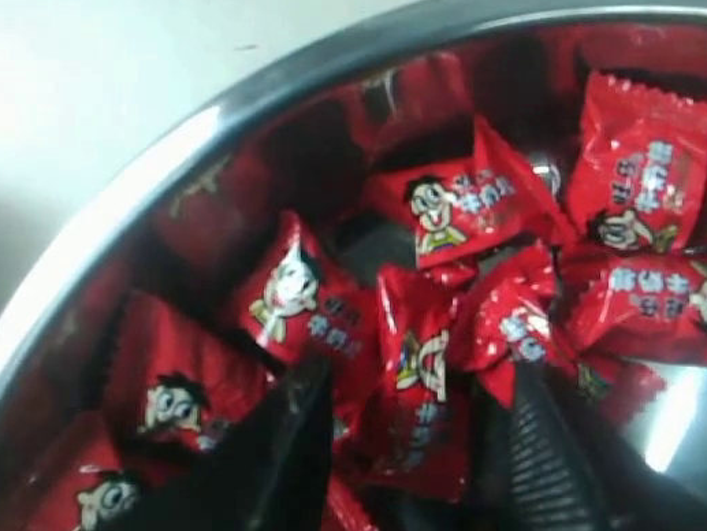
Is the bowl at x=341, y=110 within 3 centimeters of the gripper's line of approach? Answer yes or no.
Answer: no
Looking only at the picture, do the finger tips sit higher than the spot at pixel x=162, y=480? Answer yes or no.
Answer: yes
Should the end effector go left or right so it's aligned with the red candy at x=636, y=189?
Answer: right
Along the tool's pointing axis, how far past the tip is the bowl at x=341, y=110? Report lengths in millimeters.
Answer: 16 millimeters
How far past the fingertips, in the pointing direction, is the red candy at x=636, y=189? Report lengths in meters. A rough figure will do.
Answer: 0.02 meters
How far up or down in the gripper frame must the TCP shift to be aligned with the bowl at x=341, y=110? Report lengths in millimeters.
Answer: up: 50 millimeters
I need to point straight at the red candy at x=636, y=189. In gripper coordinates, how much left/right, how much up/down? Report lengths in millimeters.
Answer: right: 39 millimeters and up: 35 millimeters
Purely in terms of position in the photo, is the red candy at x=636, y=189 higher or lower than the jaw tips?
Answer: higher
